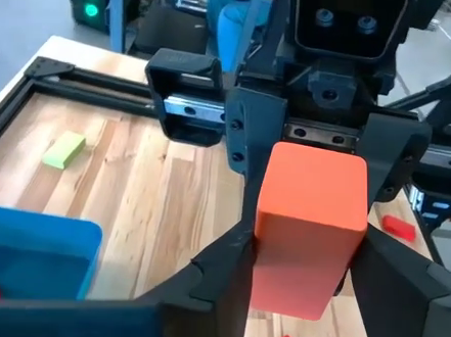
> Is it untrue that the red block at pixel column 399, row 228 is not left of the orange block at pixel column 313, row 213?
No
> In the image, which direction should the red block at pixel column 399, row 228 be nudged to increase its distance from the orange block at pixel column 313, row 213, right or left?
Right
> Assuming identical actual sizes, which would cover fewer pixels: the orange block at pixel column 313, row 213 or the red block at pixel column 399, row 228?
The red block
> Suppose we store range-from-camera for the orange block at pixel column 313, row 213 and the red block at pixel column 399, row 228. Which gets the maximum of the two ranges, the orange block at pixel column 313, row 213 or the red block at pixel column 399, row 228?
The red block
